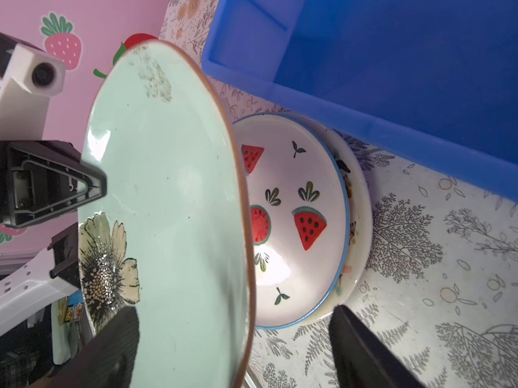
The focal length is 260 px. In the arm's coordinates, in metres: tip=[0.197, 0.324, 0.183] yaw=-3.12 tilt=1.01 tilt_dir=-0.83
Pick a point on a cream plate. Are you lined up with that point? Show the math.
Cream plate: at (360, 205)
Going straight down, the gripper lands at: (233, 322)
Offset right in the picture ≈ -0.008 m (measured in the arm's xy plane; from this camera angle, the point appears right of the landing spot)
Offset up in the picture ≈ 0.051 m
Picture right, in the arm's axes = (cos(yaw), sin(yaw)) = (cos(-3.12), sin(-3.12)) = (-1.000, -0.022)
Picture up, in the arm's axes = (-sin(yaw), cos(yaw)) = (0.022, -1.000)
Move = offset right × picture right + offset up × picture up = -0.008 × (-1.000, -0.022) + 0.051 × (0.022, -1.000) = (0.009, -0.051) m
Goal = tip + move = (0.197, 0.324) + (0.009, -0.051) = (0.206, 0.273) m
Length of the move = √(0.009² + (-0.051)²) = 0.052 m
Lined up (within 0.02 m)? 0.052 ≥ 0.02, so no
